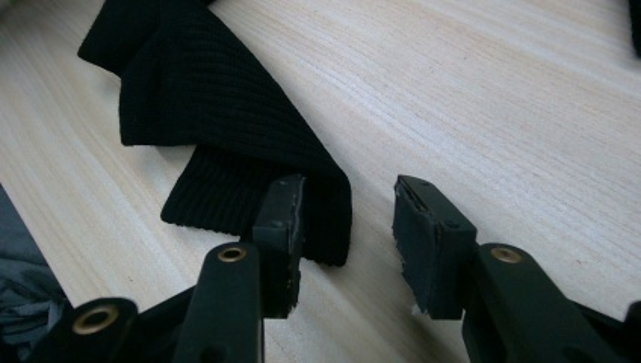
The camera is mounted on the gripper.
What's the distance from my viewpoint to the surface at (x=325, y=239)?
A: 2.6 cm
B: 6.9 cm
C: 4.3 cm
D: 11.1 cm
D
Assess if the surface at (x=496, y=188) is at a larger distance from the camera than the surface at (x=88, y=109).
A: Yes
B: No
B
Which is further into the scene, the surface at (x=133, y=32) or the surface at (x=222, y=223)?
A: the surface at (x=222, y=223)
B: the surface at (x=133, y=32)
B
What's the straight distance from the surface at (x=222, y=223) over to the surface at (x=325, y=239)?
A: 9.3 cm
B: 5.7 cm
C: 15.1 cm
D: 3.5 cm
D
Depth reading at the surface at (x=162, y=38)?
A: 21.4 cm
B: 14.6 cm
B
